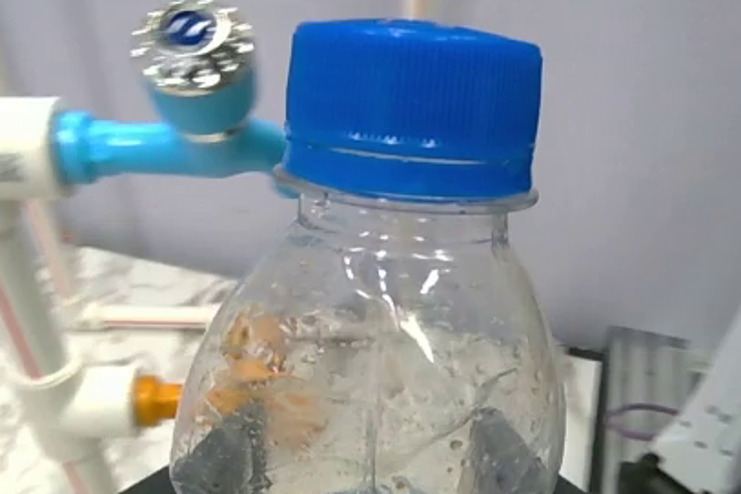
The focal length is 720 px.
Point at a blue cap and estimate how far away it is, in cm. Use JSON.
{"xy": [405, 110], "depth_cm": 7.2}
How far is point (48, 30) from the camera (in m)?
0.800
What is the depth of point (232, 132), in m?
0.251
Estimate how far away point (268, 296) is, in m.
0.085
